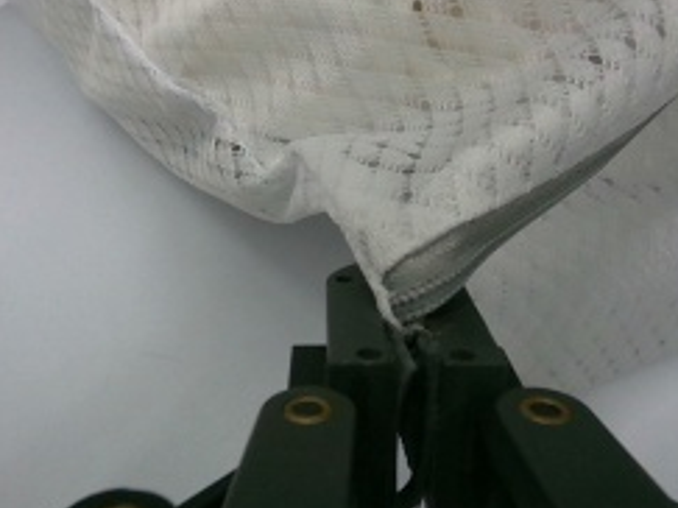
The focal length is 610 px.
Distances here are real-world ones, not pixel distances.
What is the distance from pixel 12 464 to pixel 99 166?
0.335 feet

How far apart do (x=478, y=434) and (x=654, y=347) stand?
0.352 feet

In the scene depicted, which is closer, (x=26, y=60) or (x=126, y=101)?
(x=126, y=101)

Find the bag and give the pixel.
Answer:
[419,76]

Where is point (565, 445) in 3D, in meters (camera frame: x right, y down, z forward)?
(0.024, 0.021, 0.064)

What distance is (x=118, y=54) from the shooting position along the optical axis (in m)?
0.162

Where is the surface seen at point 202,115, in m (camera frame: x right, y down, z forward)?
(-0.033, -0.033, 0.146)

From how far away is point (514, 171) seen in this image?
0.091 m

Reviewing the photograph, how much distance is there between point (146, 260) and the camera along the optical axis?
0.599ft

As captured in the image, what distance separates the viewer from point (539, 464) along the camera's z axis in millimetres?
61

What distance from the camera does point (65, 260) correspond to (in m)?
0.183

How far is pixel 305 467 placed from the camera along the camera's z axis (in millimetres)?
62

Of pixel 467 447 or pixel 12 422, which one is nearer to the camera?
pixel 467 447

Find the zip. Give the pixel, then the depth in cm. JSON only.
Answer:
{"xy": [447, 266], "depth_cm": 9.3}

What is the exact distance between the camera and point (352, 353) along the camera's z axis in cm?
8.1

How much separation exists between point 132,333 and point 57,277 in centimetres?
3.3

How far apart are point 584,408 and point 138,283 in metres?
0.138

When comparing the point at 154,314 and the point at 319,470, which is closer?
the point at 319,470

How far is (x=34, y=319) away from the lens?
17.1 centimetres
